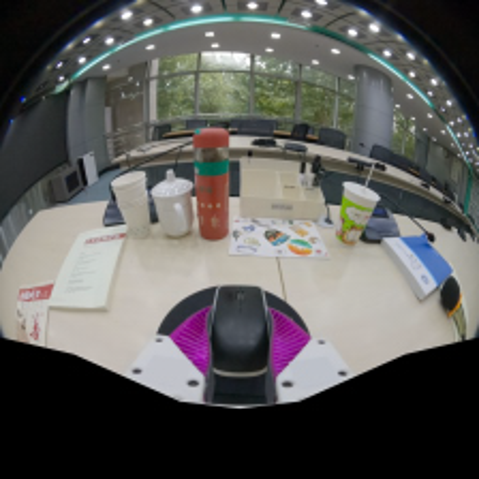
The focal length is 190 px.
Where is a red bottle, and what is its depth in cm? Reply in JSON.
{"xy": [212, 146], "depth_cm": 28.5}
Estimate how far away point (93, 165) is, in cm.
291.9
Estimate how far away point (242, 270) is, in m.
0.331
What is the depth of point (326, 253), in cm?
37.1
